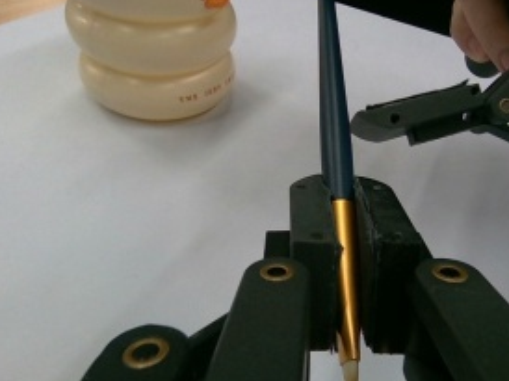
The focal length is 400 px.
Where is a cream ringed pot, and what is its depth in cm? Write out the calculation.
Location: (153, 56)
Edge pixels: (80, 52), (231, 52)
Apparent size = 231 - 80 = 151 px
Real size ≈ 8.9 cm
Depth = focal length * real size / apparent size = 400 * 8.9 / 151 = 23.6 cm
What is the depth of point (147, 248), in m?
0.20
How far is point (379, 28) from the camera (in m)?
0.41
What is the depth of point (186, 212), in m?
0.22
